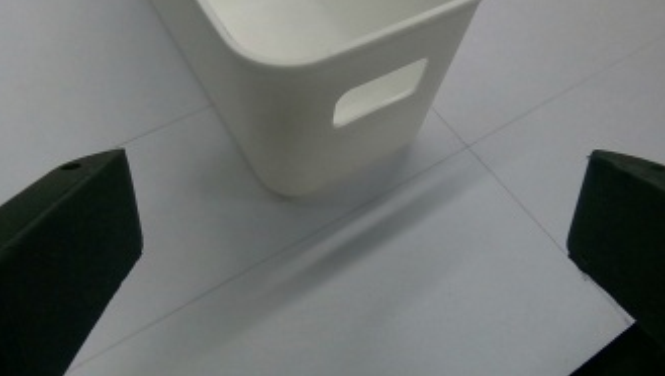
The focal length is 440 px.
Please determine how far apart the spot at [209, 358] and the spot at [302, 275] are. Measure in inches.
2.0
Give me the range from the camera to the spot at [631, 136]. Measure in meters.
0.239
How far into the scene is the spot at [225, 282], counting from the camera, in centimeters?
18.9
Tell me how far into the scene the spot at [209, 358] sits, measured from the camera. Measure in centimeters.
17.3
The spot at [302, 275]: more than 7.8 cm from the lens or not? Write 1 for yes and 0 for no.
1
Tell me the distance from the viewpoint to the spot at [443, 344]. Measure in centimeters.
18.0
